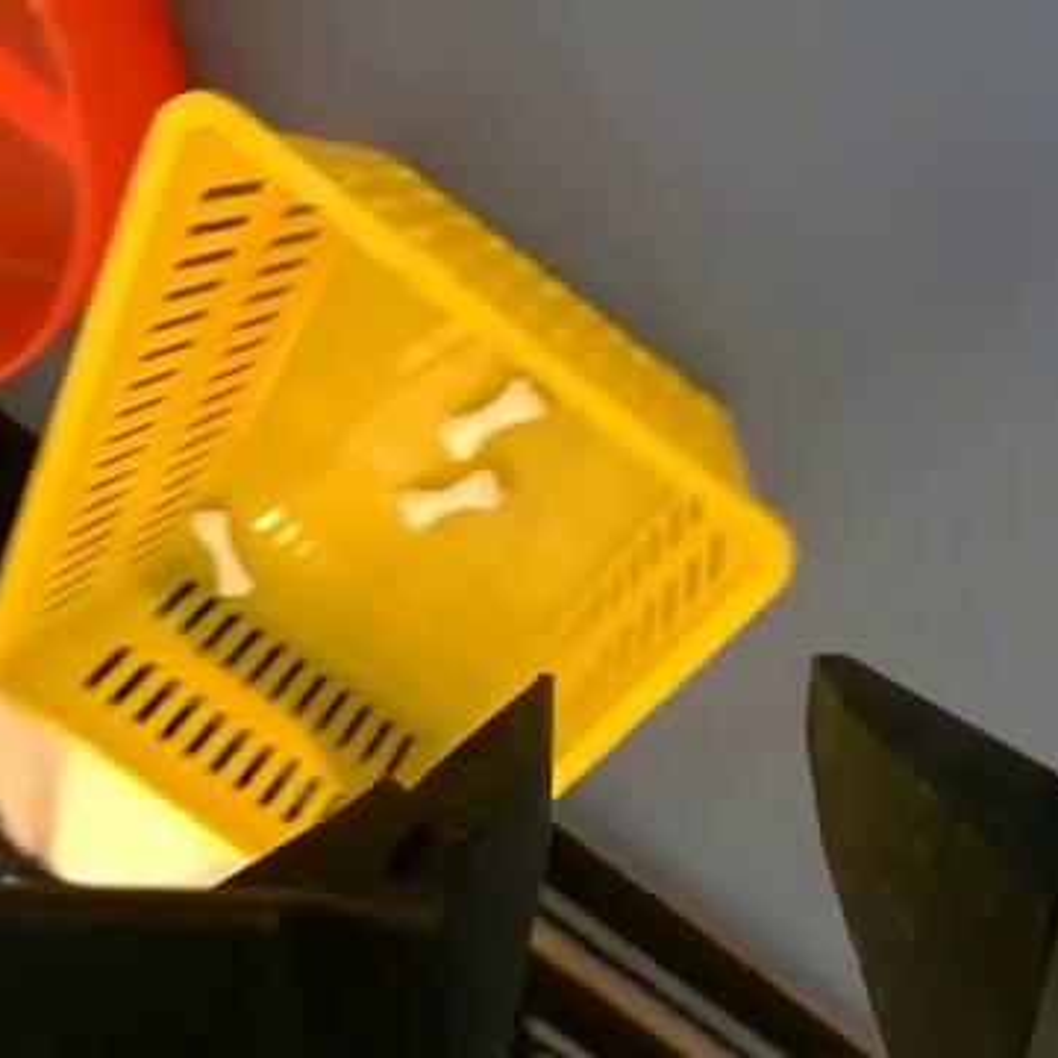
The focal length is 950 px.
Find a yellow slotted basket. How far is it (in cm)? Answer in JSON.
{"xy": [360, 501], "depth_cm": 22.4}
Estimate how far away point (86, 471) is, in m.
0.178
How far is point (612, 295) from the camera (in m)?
0.188
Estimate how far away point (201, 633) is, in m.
0.240
